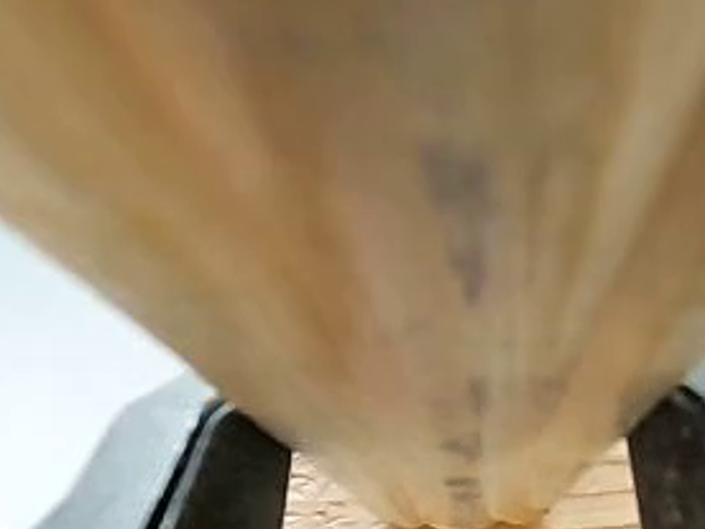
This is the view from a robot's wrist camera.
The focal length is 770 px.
In terms of depth, which comes first from the camera: the spot at (292, 228) or the spot at (246, 479)?
The spot at (292, 228)
Distance of the spot at (501, 24) from camera < 2 centimeters?
No
depth of the spot at (233, 379)
Report lengths in cm.
7.0 centimeters
Please report the distance between the lens and the spot at (611, 387). Report lengths in cm.
6.9 centimeters
Work out how far the spot at (558, 348) is from the camera's viewpoint. Report lengths in cm.
6.2 centimeters
From the camera, how far is the spot at (121, 435) (cm)?
7.5 centimeters
Length of the straight line joining the spot at (121, 435) and the spot at (611, 387) (cm)?
4.6 centimeters
